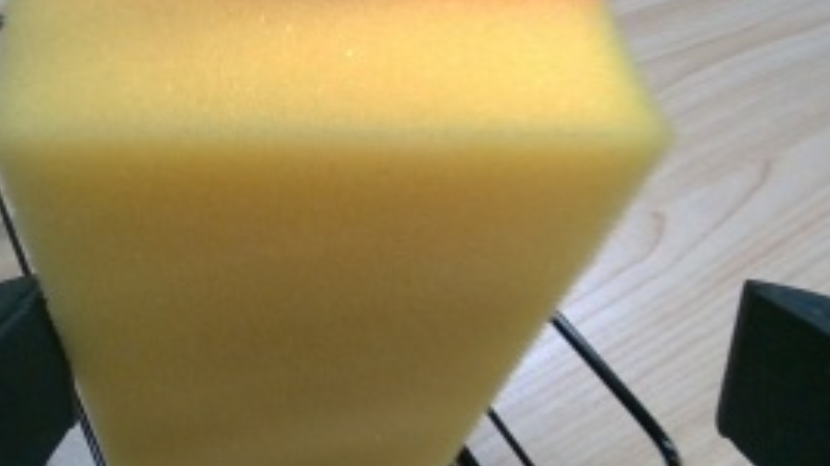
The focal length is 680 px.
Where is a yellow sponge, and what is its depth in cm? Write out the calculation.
Position in the image: (315, 222)
Edge pixels: (20, 223), (594, 253)
Apparent span = √((594 - 20)² + (253 - 223)²) = 575 px
Actual span ≈ 6.9 cm
Depth = focal length · actual span / apparent span = 680 · 6.9 / 575 = 8.2 cm
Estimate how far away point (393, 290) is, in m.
0.09
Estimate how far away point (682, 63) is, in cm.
31.1
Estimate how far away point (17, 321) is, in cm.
7.6
